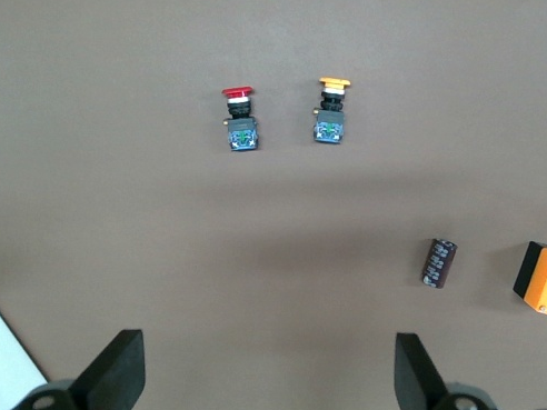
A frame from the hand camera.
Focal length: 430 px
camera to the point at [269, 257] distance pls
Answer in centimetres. It's roughly 60.1 cm from the lens.
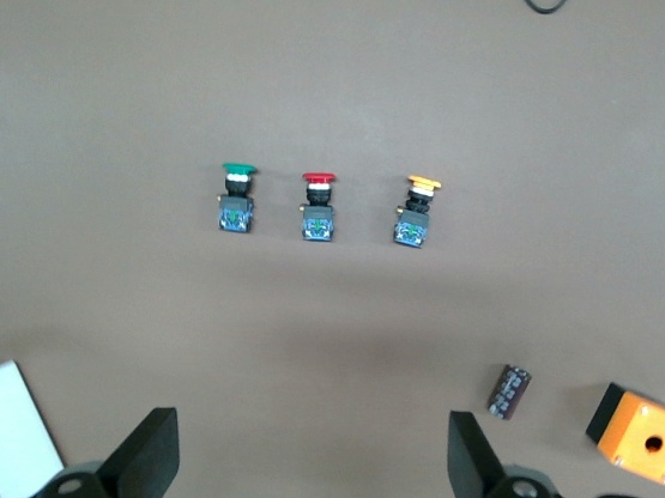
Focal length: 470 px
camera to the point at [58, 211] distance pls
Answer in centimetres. It's roughly 58.5 cm from the lens.
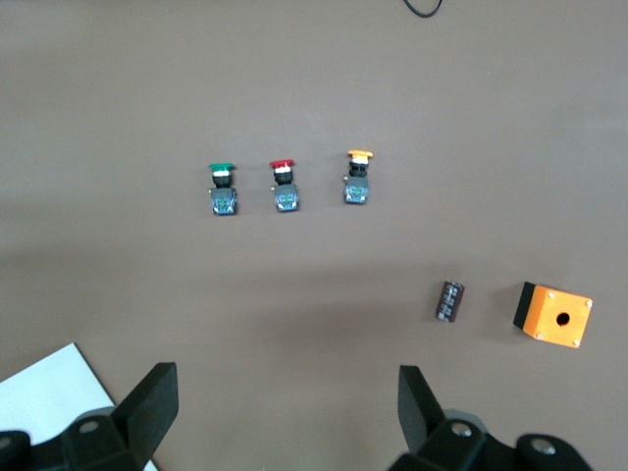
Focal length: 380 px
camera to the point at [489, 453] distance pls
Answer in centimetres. It's roughly 10.1 cm from the lens.
